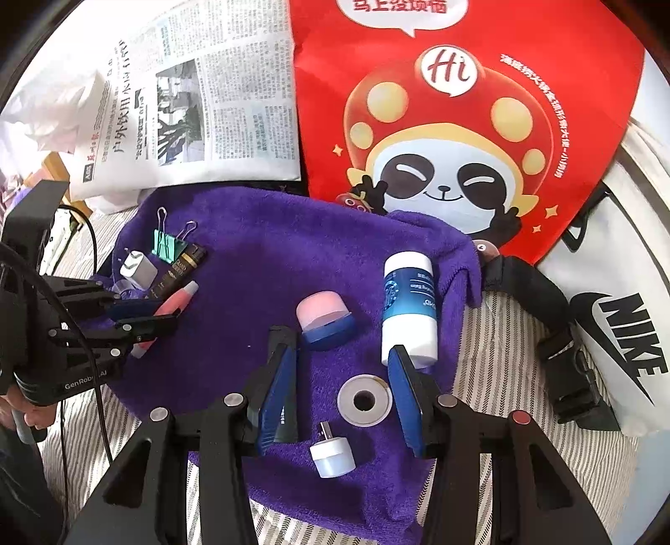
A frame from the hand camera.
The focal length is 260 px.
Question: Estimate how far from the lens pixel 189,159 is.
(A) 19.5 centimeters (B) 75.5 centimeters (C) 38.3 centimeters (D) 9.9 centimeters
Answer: (A)

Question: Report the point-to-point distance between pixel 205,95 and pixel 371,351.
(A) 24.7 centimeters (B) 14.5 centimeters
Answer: (A)

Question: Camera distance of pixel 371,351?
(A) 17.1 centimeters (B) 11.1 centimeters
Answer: (A)

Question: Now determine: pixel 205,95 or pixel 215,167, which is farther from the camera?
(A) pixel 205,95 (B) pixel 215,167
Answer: (B)

